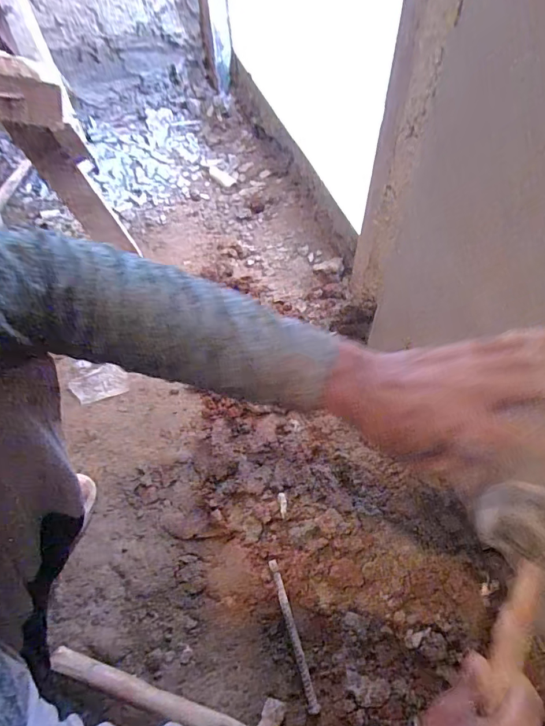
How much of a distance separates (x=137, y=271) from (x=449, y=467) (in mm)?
606

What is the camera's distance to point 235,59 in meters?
1.283

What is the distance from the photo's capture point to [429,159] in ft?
1.916

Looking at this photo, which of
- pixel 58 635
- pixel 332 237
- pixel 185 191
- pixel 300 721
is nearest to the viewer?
pixel 300 721

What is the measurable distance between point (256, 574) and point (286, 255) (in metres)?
0.673

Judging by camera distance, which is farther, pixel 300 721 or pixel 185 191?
pixel 185 191

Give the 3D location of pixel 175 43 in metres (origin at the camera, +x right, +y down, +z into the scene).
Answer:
(-0.206, -0.707, 1.224)

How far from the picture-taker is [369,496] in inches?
26.60

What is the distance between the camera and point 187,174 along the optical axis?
3.887 feet

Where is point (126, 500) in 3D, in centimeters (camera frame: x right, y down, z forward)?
(-23.1, 22.9, 72.2)

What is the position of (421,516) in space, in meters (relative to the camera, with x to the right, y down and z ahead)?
(0.242, 0.253, 0.671)

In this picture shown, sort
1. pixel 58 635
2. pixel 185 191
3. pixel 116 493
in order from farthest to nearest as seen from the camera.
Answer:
pixel 185 191 → pixel 116 493 → pixel 58 635

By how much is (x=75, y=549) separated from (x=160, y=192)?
818 millimetres

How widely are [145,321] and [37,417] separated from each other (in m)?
0.123

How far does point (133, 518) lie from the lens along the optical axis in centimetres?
70.5

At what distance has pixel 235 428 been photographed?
75.5cm

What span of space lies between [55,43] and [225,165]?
0.408 metres

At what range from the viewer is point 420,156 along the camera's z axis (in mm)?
590

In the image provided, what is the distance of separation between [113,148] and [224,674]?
1.181 m

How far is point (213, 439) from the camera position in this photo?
75.7 cm

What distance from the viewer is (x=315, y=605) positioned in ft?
2.007

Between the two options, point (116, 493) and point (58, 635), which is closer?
point (58, 635)

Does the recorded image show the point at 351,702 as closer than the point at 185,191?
Yes
